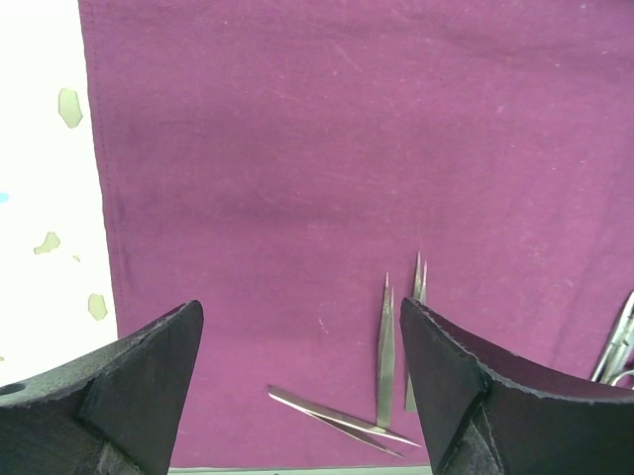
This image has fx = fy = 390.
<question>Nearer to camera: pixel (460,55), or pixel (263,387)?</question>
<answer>Pixel (460,55)</answer>
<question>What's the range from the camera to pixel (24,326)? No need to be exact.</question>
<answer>24 centimetres</answer>
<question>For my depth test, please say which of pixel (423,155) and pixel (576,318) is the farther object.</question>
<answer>Pixel (576,318)</answer>
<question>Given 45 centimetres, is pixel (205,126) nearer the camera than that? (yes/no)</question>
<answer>Yes</answer>
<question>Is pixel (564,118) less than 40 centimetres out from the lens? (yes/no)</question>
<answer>Yes</answer>
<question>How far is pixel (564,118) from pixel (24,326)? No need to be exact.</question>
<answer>35 centimetres</answer>
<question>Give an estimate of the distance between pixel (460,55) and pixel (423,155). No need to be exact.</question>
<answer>6 centimetres</answer>
